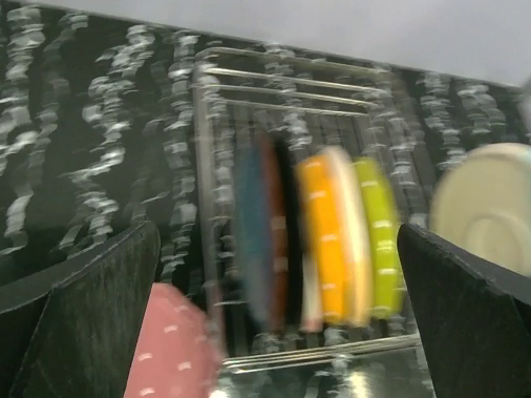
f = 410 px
Input: is the pink plate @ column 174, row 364 left of the jaws
Answer in JSON.
Output: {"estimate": true}
Input: How much further along its pointing direction must the tool tip go to reach the level of the pink plate? I need it in m. Answer in JSON.
Output: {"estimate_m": 0.06}
